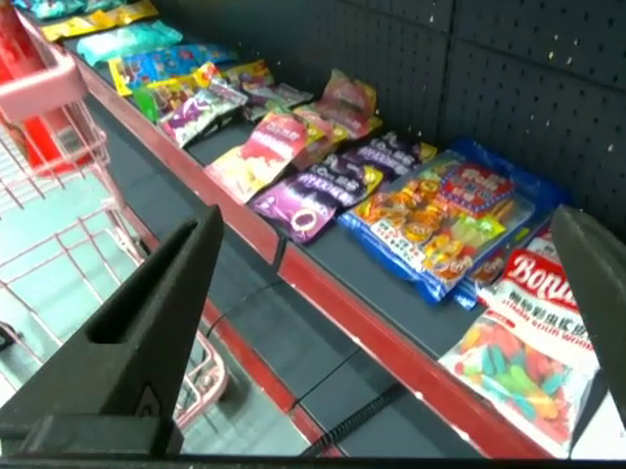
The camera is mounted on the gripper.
1. Quick one: depth of the spot at pixel (x=557, y=110)?
~18.6 inches
2. which one is more distant the spot at pixel (x=286, y=149) or the spot at pixel (x=368, y=325)
the spot at pixel (x=286, y=149)
3. How far off is the spot at pixel (x=136, y=89) from whoever took this picture?
~32.7 inches
4. How much distance separates the camera from the spot at pixel (x=461, y=297)?
~17.4 inches
5. Along the viewing direction, how far away is the spot at pixel (x=605, y=351)?
~3.7 inches
6. How far do you reckon the spot at pixel (x=605, y=351) is from the spot at pixel (x=368, y=325)?
~14.3 inches
7. Estimate the distance from the camera to the spot at pixel (x=488, y=314).
~15.6 inches
8. I'd like to know the distance between the spot at pixel (x=136, y=89) and the spot at pixel (x=286, y=149).
~15.1 inches
